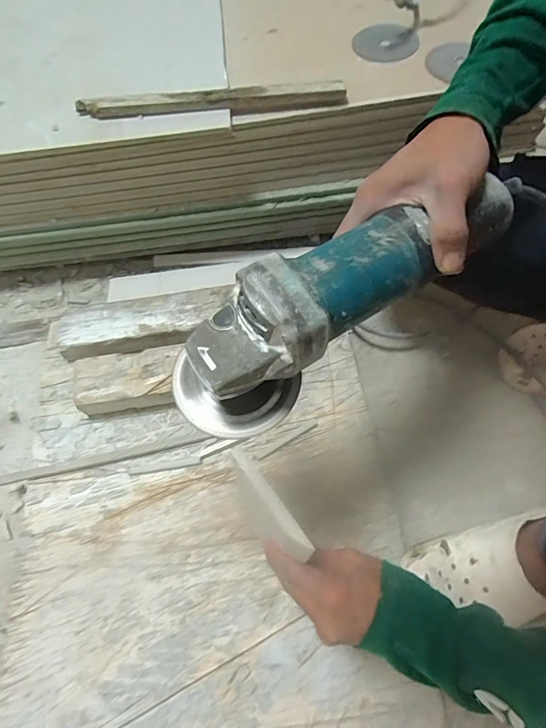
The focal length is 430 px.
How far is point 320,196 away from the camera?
2.258 ft

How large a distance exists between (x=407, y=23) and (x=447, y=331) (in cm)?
47.7

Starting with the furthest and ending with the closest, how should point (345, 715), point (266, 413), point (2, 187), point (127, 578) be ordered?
point (2, 187) → point (127, 578) → point (345, 715) → point (266, 413)

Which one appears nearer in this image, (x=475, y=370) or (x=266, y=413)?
(x=266, y=413)

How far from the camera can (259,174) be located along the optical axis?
0.650 meters

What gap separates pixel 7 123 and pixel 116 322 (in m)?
0.301

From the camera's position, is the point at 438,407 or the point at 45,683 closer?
the point at 45,683

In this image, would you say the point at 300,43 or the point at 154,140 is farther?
the point at 300,43

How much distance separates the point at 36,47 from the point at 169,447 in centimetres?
66.3

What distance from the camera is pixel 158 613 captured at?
51.6cm

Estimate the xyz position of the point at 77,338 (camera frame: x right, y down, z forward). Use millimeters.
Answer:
(-296, -39, 648)

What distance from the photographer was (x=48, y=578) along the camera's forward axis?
53.1cm

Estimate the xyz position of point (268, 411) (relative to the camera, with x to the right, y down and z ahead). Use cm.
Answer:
(-0.3, 3.6, 32.5)

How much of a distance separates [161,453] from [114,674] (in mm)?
257

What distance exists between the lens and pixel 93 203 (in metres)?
0.662

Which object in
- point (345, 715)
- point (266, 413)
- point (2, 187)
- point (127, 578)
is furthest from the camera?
point (2, 187)

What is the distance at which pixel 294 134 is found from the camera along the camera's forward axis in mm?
607

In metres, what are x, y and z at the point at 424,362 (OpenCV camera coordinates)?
(0.241, -0.003, 0.680)

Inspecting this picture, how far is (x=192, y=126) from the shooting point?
57.3 cm

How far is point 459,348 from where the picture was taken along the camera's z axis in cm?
68.8

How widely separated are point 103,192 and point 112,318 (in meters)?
0.190

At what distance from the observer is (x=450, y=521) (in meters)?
0.574
